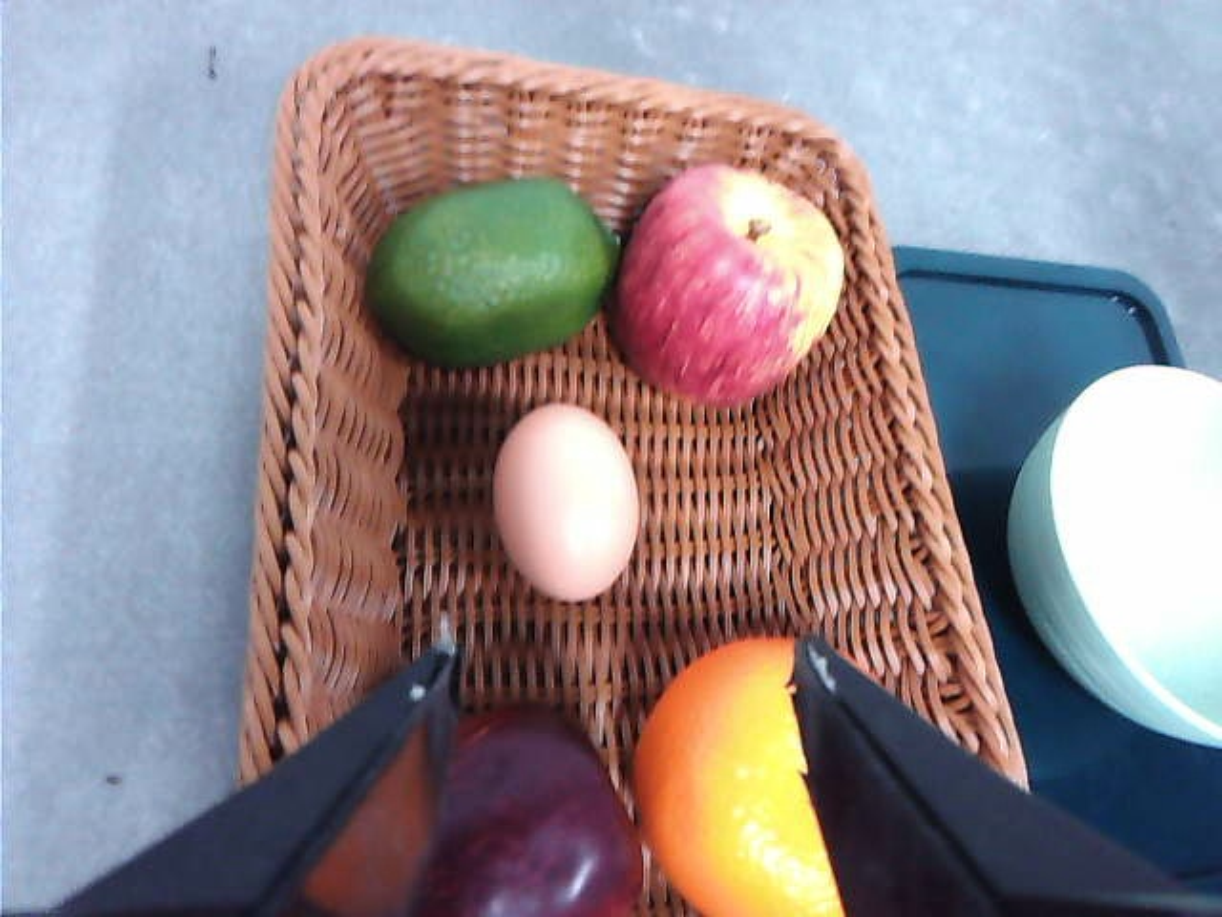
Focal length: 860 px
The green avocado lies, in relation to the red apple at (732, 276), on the left side of it in the image.
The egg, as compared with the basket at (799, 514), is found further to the left in the image.
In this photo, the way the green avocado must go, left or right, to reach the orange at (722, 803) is right.
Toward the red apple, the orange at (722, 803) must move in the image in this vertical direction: up.
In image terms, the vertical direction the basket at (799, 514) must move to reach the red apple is up.
